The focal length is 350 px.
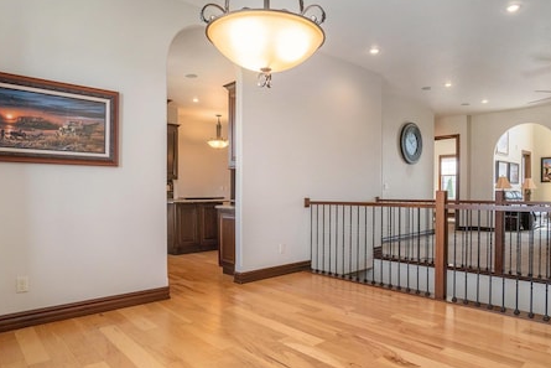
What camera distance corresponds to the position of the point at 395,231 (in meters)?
6.68

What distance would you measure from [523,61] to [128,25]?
17.1 feet

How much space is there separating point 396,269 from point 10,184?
4613 mm

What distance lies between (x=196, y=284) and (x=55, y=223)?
1.63 metres

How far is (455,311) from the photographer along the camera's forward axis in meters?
2.89

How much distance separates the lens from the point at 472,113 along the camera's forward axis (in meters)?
8.45

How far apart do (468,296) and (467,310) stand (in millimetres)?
1993

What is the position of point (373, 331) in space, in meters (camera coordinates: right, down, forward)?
(0.75, 1.12, 2.57)

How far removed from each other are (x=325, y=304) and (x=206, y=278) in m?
1.83

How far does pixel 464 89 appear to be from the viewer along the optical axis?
21.5 ft

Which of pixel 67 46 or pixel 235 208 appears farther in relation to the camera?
pixel 235 208

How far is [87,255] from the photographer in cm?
332

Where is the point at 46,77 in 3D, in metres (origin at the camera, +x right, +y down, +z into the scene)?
(-1.82, -0.85, 3.20)

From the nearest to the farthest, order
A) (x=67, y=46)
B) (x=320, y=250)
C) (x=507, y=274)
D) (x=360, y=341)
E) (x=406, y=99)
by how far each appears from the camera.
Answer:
(x=360, y=341)
(x=67, y=46)
(x=507, y=274)
(x=320, y=250)
(x=406, y=99)

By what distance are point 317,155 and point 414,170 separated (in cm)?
372

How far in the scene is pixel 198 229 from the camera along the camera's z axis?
6707mm

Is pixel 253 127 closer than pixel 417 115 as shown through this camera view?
Yes

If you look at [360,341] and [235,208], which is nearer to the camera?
[360,341]

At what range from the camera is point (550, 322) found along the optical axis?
2.51 m

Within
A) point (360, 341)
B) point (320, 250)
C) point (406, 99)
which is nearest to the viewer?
point (360, 341)

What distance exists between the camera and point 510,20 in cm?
377

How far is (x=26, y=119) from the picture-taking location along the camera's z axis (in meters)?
3.11

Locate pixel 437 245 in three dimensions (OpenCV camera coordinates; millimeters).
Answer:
(1675, 638, 3434)
